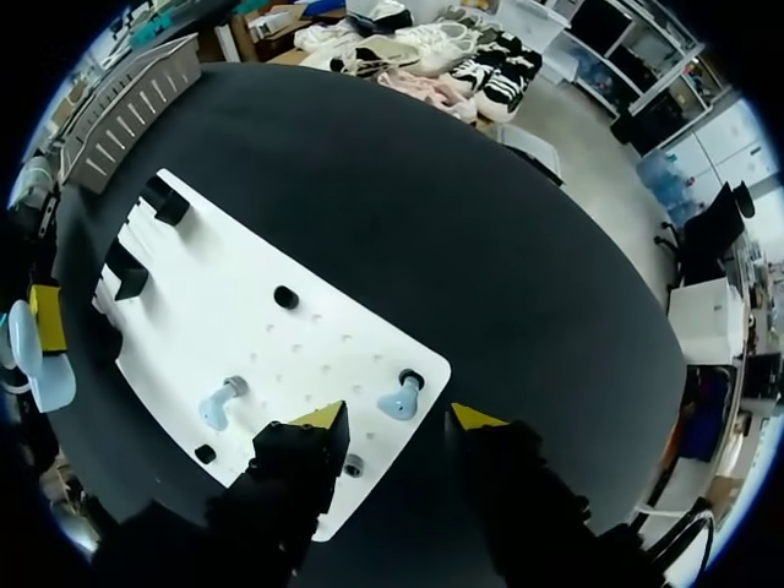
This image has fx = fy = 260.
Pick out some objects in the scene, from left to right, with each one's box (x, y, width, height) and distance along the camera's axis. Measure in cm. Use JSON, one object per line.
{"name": "white pegboard", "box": [96, 170, 355, 371], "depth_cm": 13.0}
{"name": "light blue plastic part", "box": [198, 376, 49, 55], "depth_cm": 9.4}
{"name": "light blue plastic part", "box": [377, 377, 42, 44], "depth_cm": 10.4}
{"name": "pink cloth", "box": [377, 70, 100, 54], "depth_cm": 38.8}

